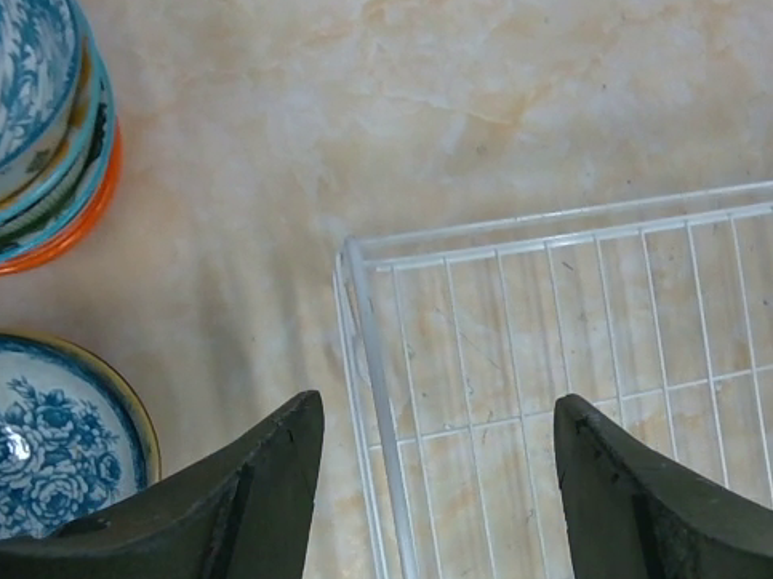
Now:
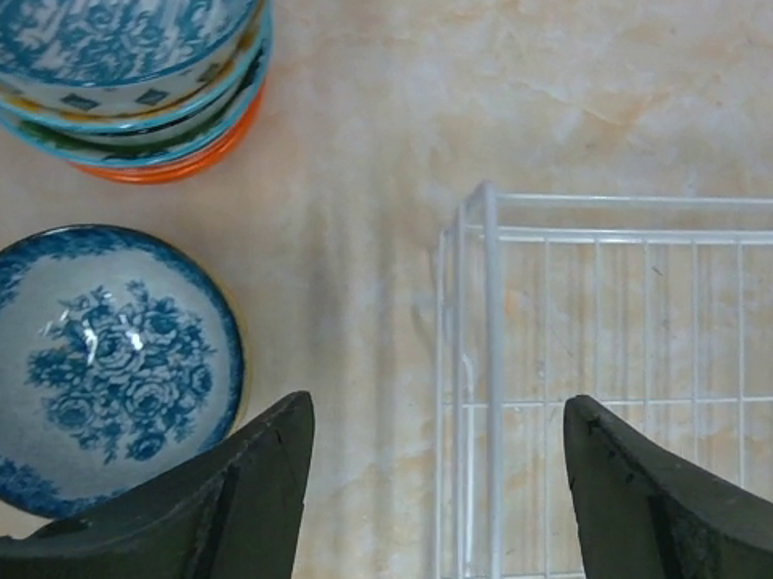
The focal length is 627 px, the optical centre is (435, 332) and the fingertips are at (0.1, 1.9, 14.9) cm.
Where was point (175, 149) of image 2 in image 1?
[26, 240]
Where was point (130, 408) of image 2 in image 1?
[37, 511]
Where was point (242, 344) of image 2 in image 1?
[139, 431]
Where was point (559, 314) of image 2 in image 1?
[476, 326]
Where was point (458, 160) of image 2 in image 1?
[348, 187]
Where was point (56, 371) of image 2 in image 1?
out of view
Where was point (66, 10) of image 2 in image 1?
out of view
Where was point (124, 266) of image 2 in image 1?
out of view
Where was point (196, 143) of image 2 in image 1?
[49, 228]
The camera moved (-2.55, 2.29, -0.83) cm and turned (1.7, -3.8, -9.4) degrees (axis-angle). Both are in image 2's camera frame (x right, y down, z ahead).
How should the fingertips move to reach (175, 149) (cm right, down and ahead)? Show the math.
Match in image 1: (26, 240)
Lens distortion: small
With the camera's turn undone = (26, 240) rotated by (-1.7, 3.8, 9.4) degrees = (102, 203)
Shift in x = 102 − 175 = -73 px
Pixels from centre = 102 − 435 = -333 px
Depth = (focal length × move right − pixels from centre × move ahead) ÷ shift = (627 × (-2.55) − (-333) × (-0.83)) ÷ (-73) = (-1598.85 − 276.39) ÷ (-73) = -1875.24 ÷ (-73) = 25.7 cm
Right of the camera = (x − centre x) × depth ÷ focal length = (175 − 435) × 25.7 ÷ 627 = -10.7 cm
Down from the camera = (y − centre y) × depth ÷ focal length = (149 − 332) × 25.7 ÷ 627 = -7.5 cm
Offset = (right, down, depth) − fingertips = (-10.7, -7.5, 25.7) − (0.1, 1.9, 14.9) = (-10.8, -9.4, 10.8) cm
Would closing now pinch that exact spot? no
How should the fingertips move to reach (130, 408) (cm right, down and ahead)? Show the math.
Match in image 1: (37, 511)
Lens distortion: small
With the camera's turn undone = (37, 511) rotated by (-1.7, 3.8, 9.4) degrees = (66, 461)
Shift in x = 66 − 130 = -64 px
Pixels from centre = 66 − 435 = -369 px
Depth = (focal length × move right − pixels from centre × move ahead) ÷ shift = (627 × (-2.55) − (-369) × (-0.83)) ÷ (-64) = (-1598.85 − 306.27) ÷ (-64) = -1905.12 ÷ (-64) = 29.8 cm
Right of the camera = (x − centre x) × depth ÷ focal length = (130 − 435) × 29.8 ÷ 627 = -14.5 cm
Down from the camera = (y − centre y) × depth ÷ focal length = (408 − 332) × 29.8 ÷ 627 = 3.6 cm
Offset = (right, down, depth) − fingertips = (-14.5, 3.6, 29.8) − (0.1, 1.9, 14.9) = (-14.6, 1.7, 14.9) cm
Would closing now pinch that exact spot? no
